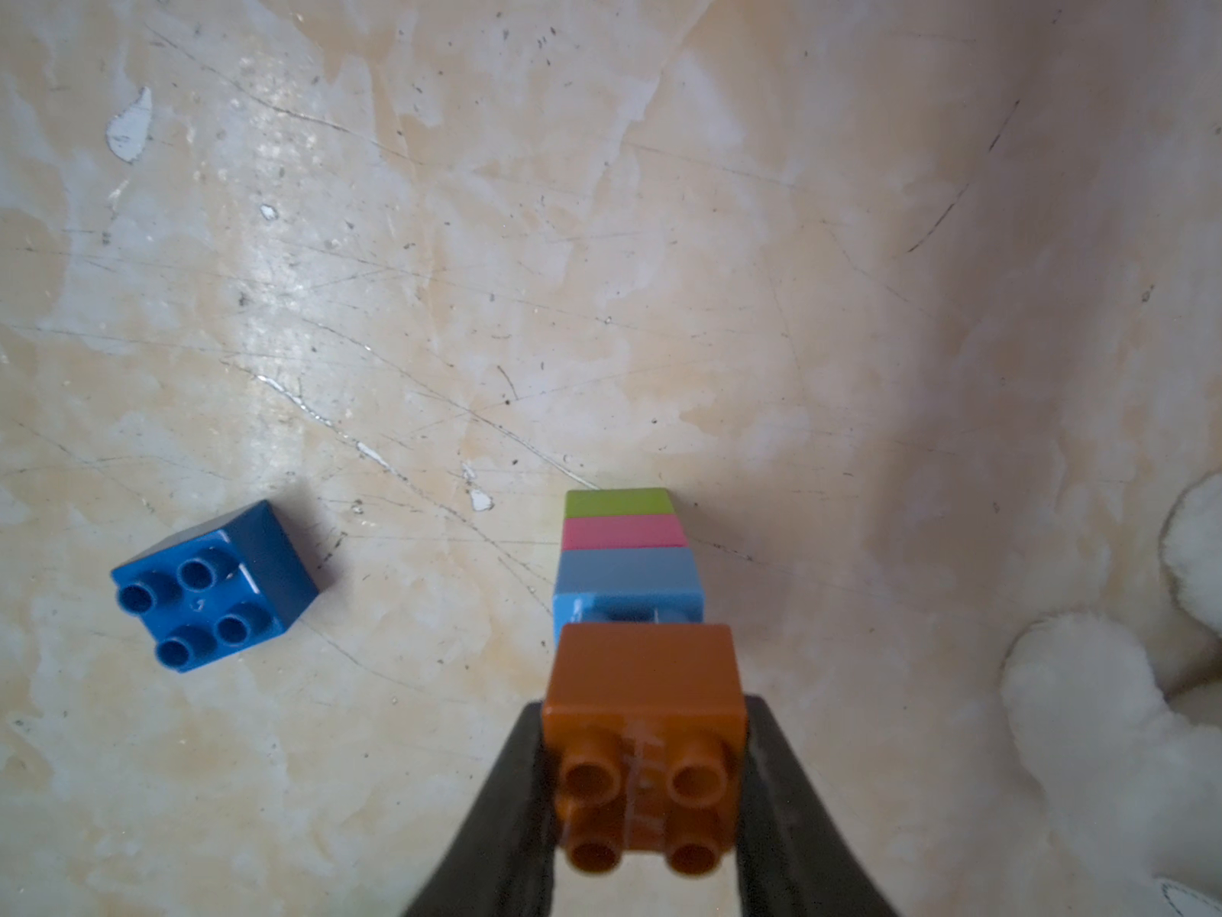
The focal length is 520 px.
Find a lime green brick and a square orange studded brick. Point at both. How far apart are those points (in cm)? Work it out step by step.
Lime green brick: at (646, 501), depth ≈ 15.1 cm
Square orange studded brick: at (646, 704), depth ≈ 8.1 cm
Gap across the image ≈ 2.4 cm
Depth gap = 15.1 - 8.1 = 7.0 cm
Total distance = sqrt(gap across the image^2 + depth gap^2) = sqrt(2.4^2 + 7.0^2) = 7.4 cm
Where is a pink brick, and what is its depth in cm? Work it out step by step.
Pixel: (590, 533)
Opposite edges: (563, 534), (682, 530)
Span in the image = sqrt((682 - 563)^2 + (534 - 530)^2) = 119 px
True span ≈ 3.1 cm
Distance = focal length * true span / span in the image = 520 * 3.1 / 119 = 13.5 cm
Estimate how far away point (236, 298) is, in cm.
13.6
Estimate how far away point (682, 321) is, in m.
0.151
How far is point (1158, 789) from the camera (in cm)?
15.1
